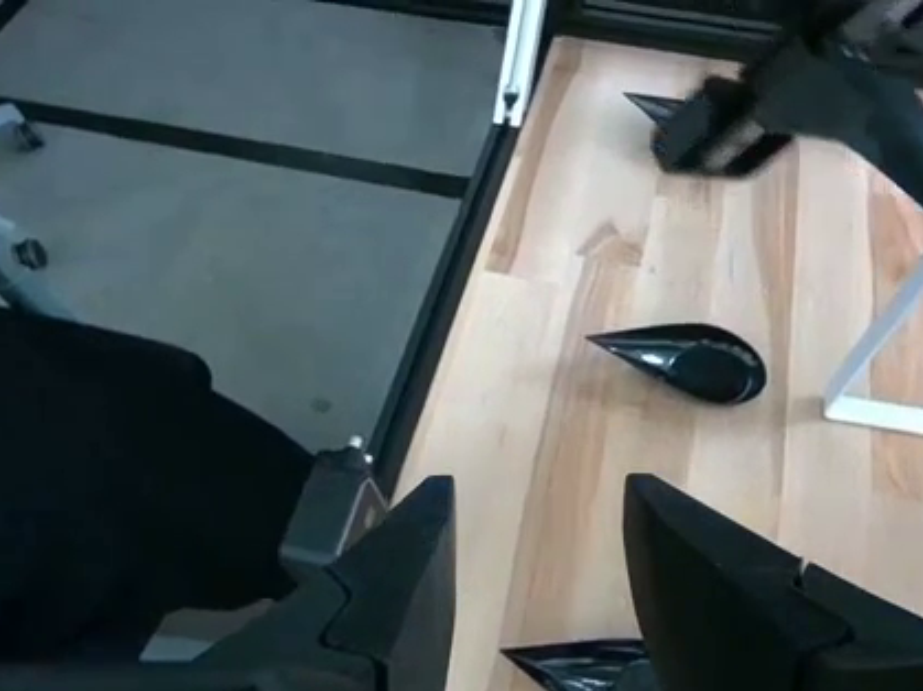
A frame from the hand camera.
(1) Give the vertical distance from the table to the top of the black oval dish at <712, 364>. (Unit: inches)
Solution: 0.8
